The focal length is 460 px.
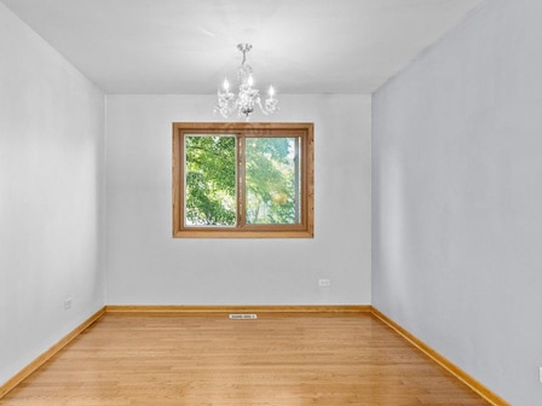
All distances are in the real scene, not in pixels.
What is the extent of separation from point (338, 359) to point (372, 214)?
2232 millimetres

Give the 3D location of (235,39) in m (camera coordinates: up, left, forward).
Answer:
(1.32, 0.29, 3.73)

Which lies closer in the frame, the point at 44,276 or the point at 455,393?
the point at 455,393

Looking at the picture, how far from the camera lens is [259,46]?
3919mm

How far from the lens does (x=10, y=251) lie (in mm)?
3131

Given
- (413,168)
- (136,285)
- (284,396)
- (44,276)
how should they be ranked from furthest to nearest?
1. (136,285)
2. (413,168)
3. (44,276)
4. (284,396)

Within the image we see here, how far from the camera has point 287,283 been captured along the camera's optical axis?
18.3 feet

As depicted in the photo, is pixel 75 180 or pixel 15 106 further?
pixel 75 180

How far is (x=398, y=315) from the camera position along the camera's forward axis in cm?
472

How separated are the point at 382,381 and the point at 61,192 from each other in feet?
10.3

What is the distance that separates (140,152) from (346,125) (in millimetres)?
2525

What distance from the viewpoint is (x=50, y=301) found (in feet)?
12.6

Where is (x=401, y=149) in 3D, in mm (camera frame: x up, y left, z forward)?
(542, -1308, 4715)

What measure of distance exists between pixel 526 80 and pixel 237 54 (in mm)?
2337

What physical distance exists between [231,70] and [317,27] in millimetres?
1269

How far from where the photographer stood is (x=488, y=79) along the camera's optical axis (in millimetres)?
3080

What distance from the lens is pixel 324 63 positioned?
174 inches

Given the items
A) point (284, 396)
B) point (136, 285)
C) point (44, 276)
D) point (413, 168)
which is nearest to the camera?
point (284, 396)

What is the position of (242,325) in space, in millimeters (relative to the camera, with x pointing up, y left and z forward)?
(-1317, 308, 4907)

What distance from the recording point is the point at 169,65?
4406 mm

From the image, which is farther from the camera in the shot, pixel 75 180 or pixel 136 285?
pixel 136 285

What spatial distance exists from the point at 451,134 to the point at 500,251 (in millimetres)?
1079

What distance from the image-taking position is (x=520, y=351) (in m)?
2.70
